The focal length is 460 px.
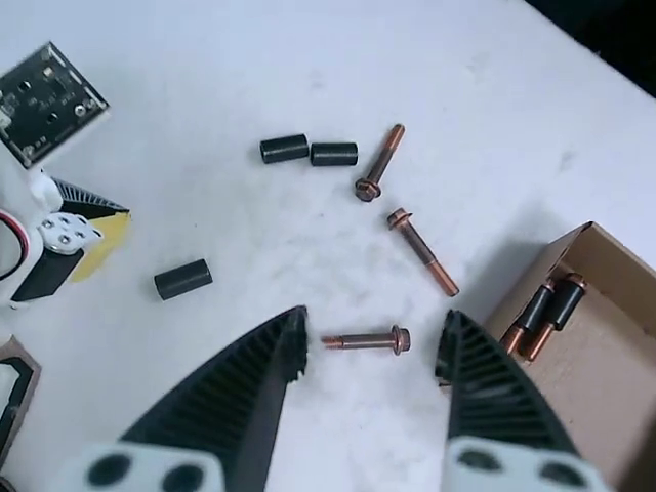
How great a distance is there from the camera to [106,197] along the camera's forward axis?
1.060 feet

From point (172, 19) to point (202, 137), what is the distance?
4.44 inches

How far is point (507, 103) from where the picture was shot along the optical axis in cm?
39.2

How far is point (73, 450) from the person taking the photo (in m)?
0.27

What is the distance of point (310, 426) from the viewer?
29.3 centimetres

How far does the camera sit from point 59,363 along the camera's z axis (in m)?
0.28

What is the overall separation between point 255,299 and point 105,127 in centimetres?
17.0

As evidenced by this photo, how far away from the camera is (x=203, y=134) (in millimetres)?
348

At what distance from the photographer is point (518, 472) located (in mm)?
74

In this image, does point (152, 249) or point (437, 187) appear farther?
point (437, 187)

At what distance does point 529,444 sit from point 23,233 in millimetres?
214

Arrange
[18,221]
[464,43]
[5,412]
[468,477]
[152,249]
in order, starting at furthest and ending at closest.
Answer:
1. [464,43]
2. [152,249]
3. [5,412]
4. [18,221]
5. [468,477]

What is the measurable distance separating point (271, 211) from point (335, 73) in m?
0.13

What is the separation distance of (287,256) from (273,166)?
0.234 ft

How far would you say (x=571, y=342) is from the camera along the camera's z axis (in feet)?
1.09

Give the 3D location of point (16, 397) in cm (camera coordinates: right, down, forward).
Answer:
(-18.6, 8.8, 26.8)

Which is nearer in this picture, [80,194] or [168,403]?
[168,403]

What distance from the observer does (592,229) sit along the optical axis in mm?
309

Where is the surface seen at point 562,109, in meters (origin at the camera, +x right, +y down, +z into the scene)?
(0.191, -0.117, 0.397)

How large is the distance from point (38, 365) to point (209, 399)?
0.815 feet

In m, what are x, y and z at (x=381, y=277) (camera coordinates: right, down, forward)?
(0.031, 0.022, 0.330)

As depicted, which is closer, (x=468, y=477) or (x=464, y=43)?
(x=468, y=477)

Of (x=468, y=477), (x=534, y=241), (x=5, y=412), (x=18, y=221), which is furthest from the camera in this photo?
(x=534, y=241)
